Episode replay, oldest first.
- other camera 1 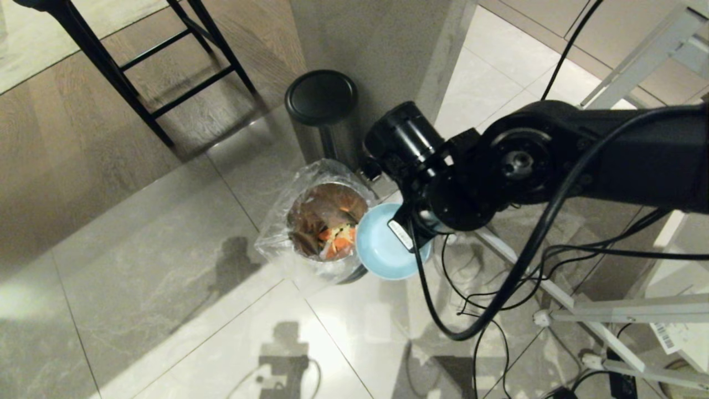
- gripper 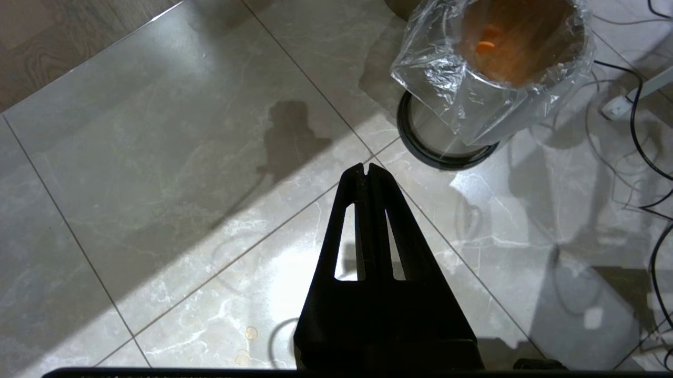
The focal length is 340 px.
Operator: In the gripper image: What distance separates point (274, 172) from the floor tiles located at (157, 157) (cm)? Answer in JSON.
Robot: {"result_cm": 26.4}
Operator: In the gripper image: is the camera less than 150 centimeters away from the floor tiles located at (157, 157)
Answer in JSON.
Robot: {"result": true}
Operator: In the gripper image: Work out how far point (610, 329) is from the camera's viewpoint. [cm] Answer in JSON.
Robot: {"result_cm": 65.3}
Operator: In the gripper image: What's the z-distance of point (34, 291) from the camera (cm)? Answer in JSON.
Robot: {"result_cm": 68.7}
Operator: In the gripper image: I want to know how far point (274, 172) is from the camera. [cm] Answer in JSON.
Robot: {"result_cm": 73.7}
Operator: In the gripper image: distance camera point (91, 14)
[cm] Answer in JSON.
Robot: {"result_cm": 85.0}
